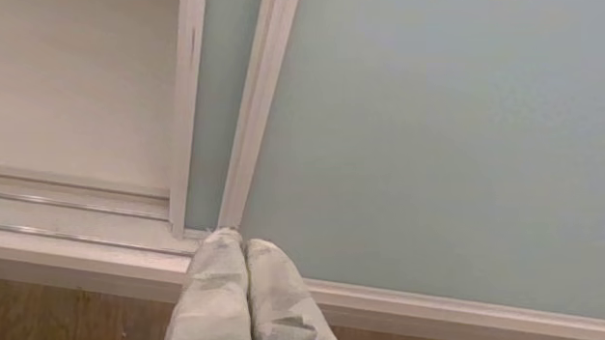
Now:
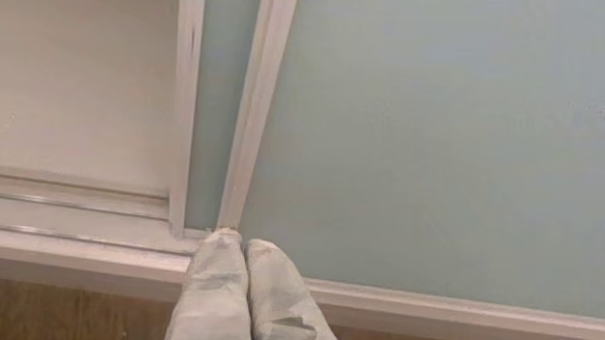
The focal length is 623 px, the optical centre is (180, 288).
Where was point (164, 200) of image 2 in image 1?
[164, 200]
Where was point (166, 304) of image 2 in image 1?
[166, 305]
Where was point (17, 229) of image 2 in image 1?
[17, 229]
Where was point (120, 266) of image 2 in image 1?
[120, 266]
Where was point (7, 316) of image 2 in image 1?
[6, 316]
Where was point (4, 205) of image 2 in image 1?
[3, 205]
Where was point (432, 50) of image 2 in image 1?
[434, 52]
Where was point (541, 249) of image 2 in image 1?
[542, 250]
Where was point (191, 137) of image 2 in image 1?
[191, 138]
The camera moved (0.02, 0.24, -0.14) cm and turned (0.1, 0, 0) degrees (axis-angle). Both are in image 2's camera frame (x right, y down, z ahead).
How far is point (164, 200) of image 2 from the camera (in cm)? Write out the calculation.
Same point in image 1: (164, 200)
Lens distortion: small
Corrected for the turn = (164, 200) rotated by (-0.1, 0, 0) degrees = (164, 201)
Parallax in y = 201 - 200 = 1 px, too small to triangulate
Depth by eye ≈ 70.9 cm
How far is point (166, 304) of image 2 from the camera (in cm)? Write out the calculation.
Same point in image 1: (166, 305)
Lens distortion: small
Corrected for the turn = (166, 305) rotated by (-0.1, 0, 0) degrees = (166, 306)
Parallax in y = 306 - 304 = 2 px, too small to triangulate
Depth by eye ≈ 73.1 cm
